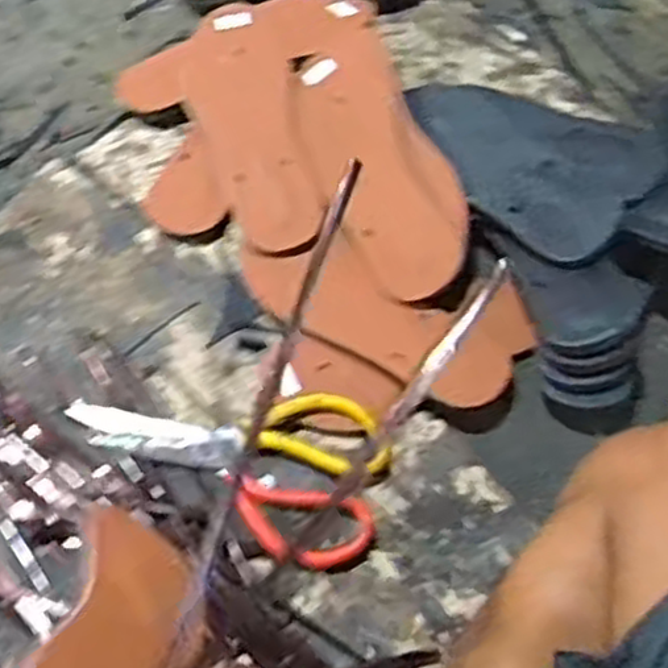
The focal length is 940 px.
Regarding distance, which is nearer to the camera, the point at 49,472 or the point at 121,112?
the point at 49,472

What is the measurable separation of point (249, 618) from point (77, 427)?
0.193 m

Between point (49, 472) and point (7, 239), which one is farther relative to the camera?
point (7, 239)

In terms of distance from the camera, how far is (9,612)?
0.653 m

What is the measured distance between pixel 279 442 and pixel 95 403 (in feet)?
0.480

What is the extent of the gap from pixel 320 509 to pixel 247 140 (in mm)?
319

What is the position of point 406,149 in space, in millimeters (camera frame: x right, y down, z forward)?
(59, -151, 763)

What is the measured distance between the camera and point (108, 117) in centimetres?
84.4

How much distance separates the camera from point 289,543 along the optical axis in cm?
68.5

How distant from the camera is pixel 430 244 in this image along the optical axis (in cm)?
73.5

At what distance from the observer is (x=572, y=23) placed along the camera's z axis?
3.016 feet

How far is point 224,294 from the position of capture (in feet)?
2.526

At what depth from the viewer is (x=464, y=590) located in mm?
681

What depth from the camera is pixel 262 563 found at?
2.213 ft

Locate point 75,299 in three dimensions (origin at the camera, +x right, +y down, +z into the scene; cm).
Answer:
(-21.2, -2.8, 76.7)

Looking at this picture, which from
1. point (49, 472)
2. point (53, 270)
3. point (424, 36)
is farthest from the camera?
point (424, 36)

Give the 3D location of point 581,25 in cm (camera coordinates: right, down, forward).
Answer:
(24.5, -30.5, 91.8)

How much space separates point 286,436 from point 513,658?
0.237m

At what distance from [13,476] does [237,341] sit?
0.196 meters

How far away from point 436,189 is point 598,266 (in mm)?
139

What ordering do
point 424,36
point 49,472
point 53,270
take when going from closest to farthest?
1. point 49,472
2. point 53,270
3. point 424,36

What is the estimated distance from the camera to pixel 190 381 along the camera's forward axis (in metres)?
0.740
